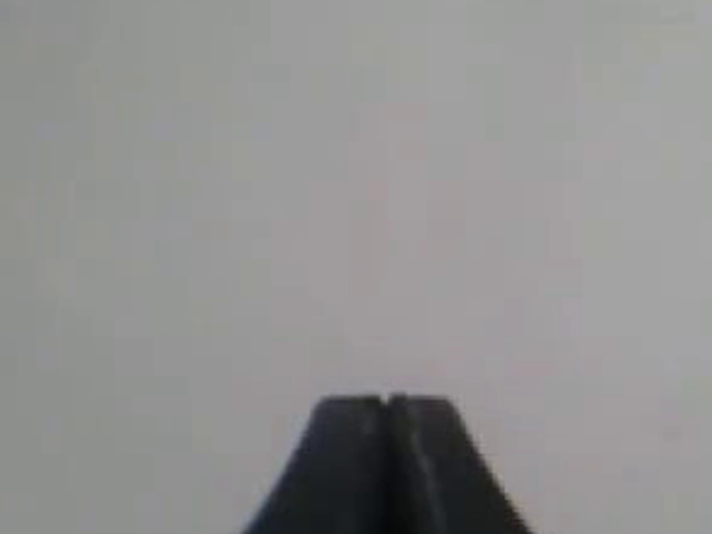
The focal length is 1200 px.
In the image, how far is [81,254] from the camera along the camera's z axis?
2.150 feet

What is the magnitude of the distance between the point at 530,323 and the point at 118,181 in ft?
0.770

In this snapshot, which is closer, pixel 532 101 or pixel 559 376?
pixel 532 101

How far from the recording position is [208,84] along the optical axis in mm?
623

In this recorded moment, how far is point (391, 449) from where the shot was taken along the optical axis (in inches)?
4.08

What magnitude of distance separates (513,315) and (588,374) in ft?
0.177

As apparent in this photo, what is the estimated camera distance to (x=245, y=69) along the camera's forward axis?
2.030 feet

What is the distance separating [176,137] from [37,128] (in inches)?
2.89

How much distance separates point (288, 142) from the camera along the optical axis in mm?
630

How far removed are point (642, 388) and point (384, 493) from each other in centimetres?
59.0

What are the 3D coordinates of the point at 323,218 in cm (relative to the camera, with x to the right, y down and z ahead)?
(-1.8, -2.6, 64.1)

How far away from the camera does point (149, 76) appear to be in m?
0.623

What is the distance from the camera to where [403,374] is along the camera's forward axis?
2.183 ft

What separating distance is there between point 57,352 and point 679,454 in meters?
0.349

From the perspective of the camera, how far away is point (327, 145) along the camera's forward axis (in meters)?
0.629

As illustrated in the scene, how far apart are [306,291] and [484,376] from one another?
10.9 cm

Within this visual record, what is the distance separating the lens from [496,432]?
677mm

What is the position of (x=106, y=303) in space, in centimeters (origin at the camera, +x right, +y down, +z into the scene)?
(-13.6, 1.9, 66.3)

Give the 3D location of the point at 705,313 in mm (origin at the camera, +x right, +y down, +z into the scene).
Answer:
(188, 25, 648)
